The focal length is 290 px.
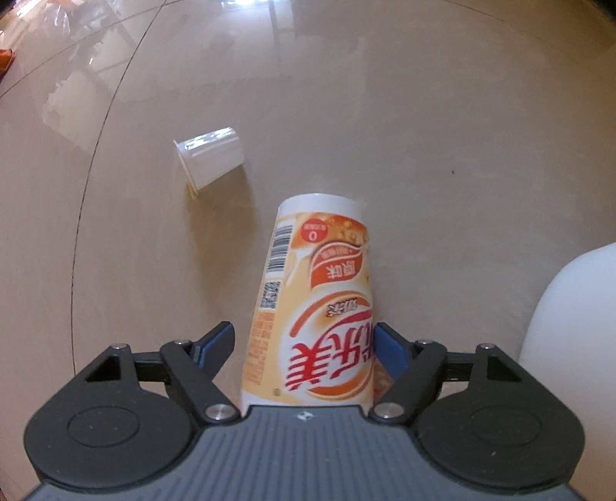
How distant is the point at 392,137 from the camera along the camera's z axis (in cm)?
20.7

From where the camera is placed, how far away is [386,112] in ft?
0.69

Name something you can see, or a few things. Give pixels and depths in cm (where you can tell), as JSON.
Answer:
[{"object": "floor", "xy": [424, 154], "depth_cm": 20.4}, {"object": "printed paper cup", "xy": [312, 308]}]

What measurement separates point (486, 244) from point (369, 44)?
22.4cm

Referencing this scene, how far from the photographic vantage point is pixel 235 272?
0.20 metres

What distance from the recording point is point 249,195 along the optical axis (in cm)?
20.5

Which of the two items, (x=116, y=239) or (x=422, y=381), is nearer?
(x=422, y=381)

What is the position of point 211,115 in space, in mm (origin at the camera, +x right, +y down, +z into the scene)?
(-83, -127, 215)

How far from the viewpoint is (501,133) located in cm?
20.6

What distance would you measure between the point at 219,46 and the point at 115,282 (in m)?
0.26

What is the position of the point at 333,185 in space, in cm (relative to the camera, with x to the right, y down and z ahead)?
(1.9, -5.5, 20.2)

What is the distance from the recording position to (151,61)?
0.23 metres

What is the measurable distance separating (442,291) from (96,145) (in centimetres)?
35.0

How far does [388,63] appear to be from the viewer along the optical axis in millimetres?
219

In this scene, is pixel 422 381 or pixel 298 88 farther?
pixel 298 88

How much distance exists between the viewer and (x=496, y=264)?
0.626ft

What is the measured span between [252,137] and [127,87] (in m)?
0.19
